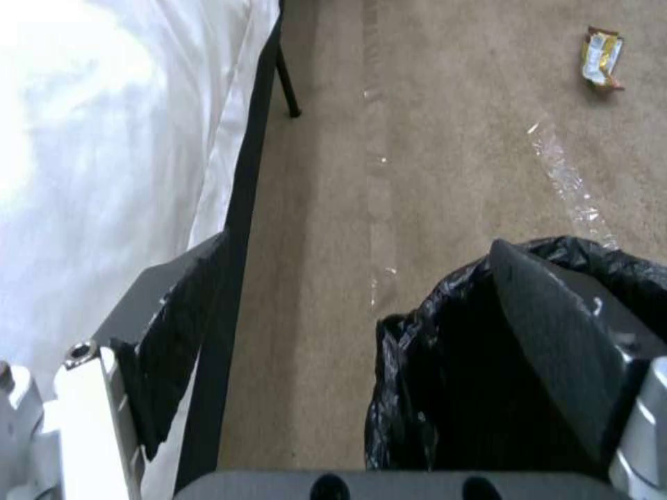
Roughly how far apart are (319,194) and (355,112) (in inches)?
8.80

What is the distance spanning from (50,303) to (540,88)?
2.937ft

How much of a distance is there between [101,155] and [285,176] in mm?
643

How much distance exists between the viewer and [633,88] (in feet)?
2.26

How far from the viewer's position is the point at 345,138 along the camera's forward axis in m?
0.83

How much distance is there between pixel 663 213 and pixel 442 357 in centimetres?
53.9

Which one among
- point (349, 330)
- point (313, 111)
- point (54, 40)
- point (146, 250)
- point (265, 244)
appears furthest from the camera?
point (313, 111)

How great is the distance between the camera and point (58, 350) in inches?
5.93

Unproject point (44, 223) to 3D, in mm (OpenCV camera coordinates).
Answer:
(-128, -8, 151)

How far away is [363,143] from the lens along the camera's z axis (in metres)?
0.81

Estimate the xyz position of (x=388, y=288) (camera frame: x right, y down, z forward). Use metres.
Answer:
(0.104, 0.055, 0.611)

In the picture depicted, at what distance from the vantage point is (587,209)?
1.931 ft

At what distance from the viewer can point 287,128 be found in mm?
912

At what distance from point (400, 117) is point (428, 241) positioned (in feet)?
0.97

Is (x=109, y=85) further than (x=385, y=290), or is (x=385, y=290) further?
(x=385, y=290)

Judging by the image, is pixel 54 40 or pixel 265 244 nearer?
pixel 54 40

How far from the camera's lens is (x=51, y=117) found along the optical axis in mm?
161

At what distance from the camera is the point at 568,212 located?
596mm

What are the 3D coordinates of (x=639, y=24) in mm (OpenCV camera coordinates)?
(709, -383, 774)

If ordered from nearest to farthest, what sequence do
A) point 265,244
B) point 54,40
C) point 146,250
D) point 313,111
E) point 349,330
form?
point 54,40, point 146,250, point 349,330, point 265,244, point 313,111

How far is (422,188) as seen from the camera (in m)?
0.70

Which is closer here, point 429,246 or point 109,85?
point 109,85

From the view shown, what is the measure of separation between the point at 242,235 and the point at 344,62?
2.241ft
